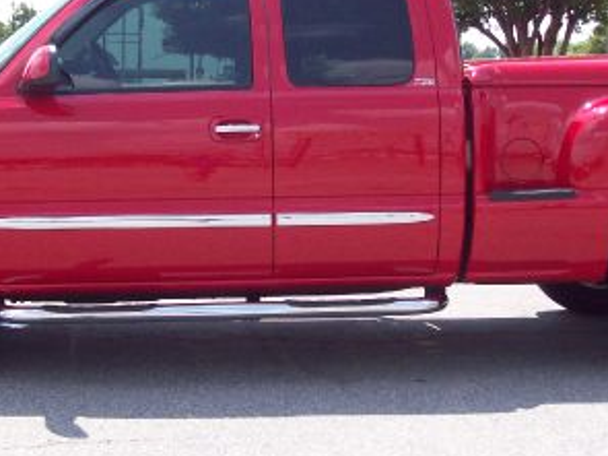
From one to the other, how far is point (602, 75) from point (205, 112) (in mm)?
1905

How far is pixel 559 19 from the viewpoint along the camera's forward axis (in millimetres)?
26732

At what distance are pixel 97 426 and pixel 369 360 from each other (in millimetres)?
1667

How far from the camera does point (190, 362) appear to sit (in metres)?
5.80

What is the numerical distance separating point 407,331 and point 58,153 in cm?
250

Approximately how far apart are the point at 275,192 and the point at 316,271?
0.45m

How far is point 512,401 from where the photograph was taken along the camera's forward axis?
5107 millimetres

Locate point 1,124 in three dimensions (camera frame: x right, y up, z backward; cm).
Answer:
(-138, 47, -497)

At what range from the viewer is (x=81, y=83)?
507cm

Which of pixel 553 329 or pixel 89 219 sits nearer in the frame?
pixel 89 219

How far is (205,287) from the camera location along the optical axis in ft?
17.2

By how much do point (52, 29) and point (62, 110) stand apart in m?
0.42

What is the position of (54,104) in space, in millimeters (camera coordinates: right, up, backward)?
(-1142, 566, -4992)

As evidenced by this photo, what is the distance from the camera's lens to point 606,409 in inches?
196

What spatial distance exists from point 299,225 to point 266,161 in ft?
1.10

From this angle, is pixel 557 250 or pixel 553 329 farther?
pixel 553 329

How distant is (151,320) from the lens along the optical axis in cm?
516

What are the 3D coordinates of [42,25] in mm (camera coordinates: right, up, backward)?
(-1248, 961, -5168)

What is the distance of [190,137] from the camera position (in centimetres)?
499

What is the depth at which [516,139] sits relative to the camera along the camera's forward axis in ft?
17.1

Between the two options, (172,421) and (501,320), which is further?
(501,320)
